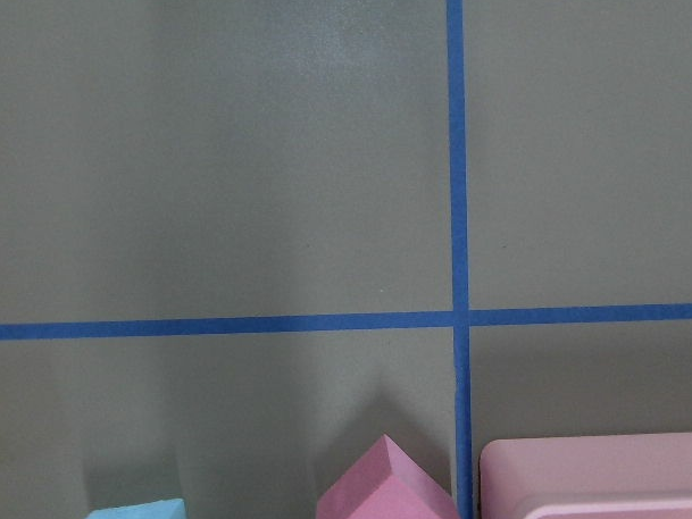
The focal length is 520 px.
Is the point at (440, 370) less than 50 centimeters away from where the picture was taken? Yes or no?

Yes.

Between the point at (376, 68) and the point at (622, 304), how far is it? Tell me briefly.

The distance is about 21.4 centimeters.

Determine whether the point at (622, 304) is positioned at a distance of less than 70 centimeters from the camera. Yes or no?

Yes.

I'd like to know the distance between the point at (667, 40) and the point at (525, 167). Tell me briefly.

Looks like 11.8 centimeters.

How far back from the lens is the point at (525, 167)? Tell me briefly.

Depth: 32.7 centimeters.

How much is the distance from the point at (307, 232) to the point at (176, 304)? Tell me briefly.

They're about 9.5 centimeters apart.

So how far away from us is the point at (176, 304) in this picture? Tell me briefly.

33.2 centimeters.

